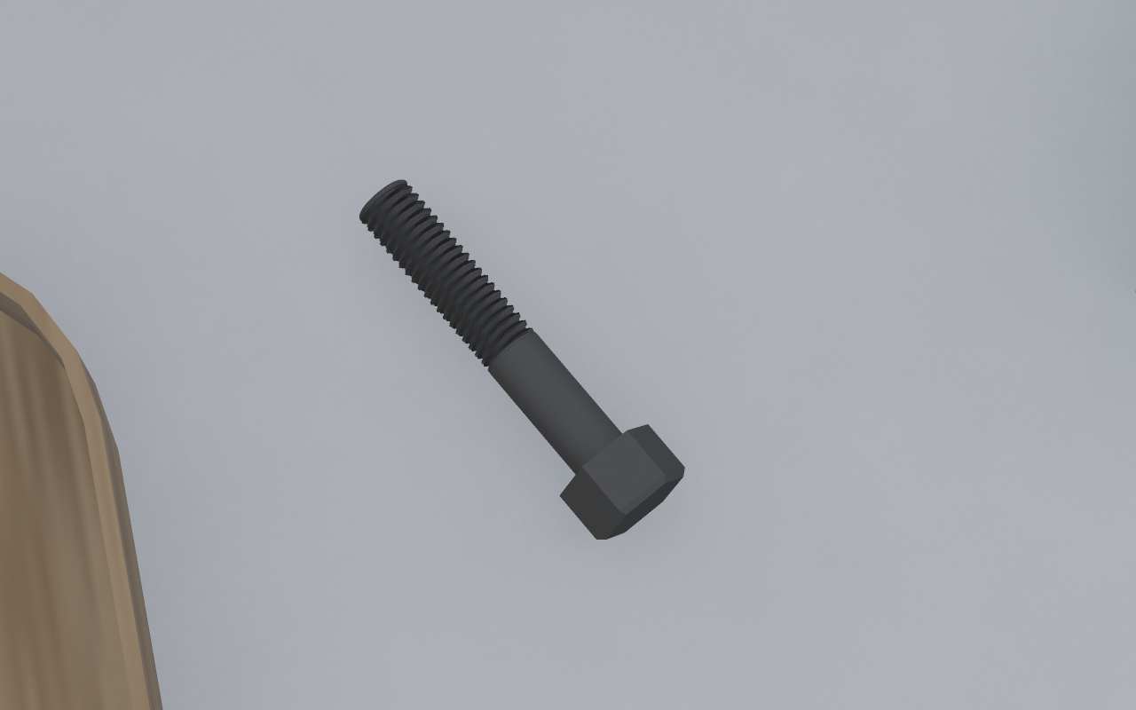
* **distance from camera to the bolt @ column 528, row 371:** 507mm.
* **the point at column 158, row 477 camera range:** 515mm.
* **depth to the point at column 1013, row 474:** 516mm.
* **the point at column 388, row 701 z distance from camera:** 506mm.
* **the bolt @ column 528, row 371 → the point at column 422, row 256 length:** 25mm.
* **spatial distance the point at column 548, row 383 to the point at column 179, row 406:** 60mm.
